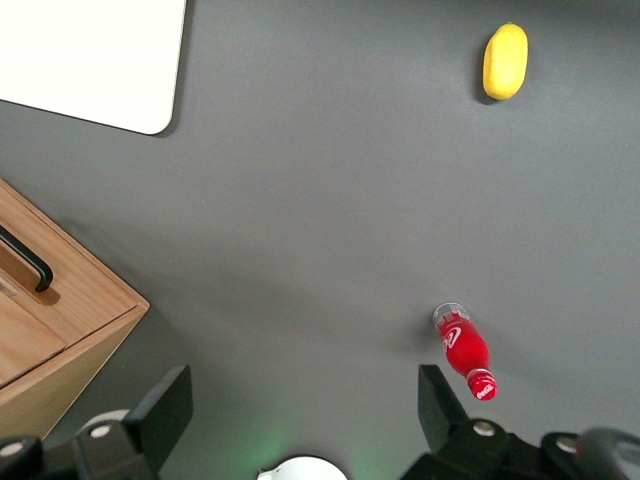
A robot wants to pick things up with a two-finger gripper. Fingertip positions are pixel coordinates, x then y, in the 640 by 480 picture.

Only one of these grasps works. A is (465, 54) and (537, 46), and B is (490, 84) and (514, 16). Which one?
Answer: A

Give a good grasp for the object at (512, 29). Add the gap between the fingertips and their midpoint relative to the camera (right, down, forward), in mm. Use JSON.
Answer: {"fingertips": [[474, 63], [528, 64]], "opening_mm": 65, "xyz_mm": [220, -220, 475]}

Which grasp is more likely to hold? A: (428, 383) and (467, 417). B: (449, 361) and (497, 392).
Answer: B

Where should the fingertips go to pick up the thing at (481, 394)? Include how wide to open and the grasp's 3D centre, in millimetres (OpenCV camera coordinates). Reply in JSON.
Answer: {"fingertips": [[456, 389], [494, 355]], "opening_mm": 58, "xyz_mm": [168, 147, 426]}

